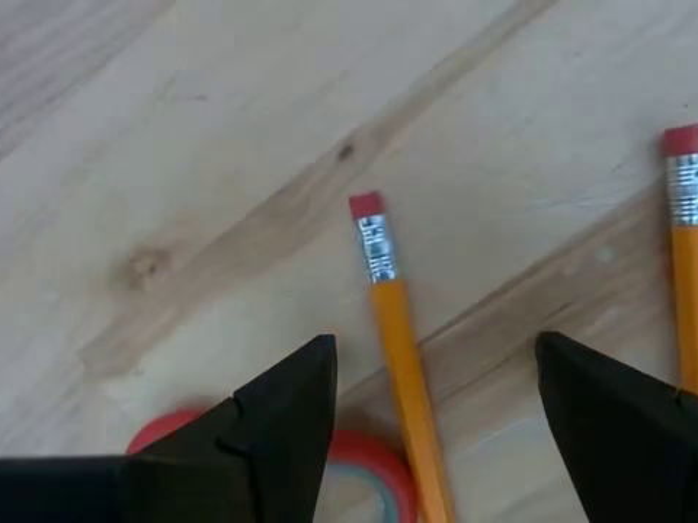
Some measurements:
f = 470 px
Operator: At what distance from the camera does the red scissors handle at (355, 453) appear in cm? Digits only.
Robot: 11.1
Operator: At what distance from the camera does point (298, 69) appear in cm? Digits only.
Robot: 10.5
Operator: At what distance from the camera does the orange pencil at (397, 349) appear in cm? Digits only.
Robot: 10.6
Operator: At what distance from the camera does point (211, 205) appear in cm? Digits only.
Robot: 11.5
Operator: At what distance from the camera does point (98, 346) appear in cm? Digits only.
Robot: 12.7
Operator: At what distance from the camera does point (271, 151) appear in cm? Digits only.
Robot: 11.0
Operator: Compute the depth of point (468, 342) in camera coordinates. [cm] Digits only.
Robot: 10.8
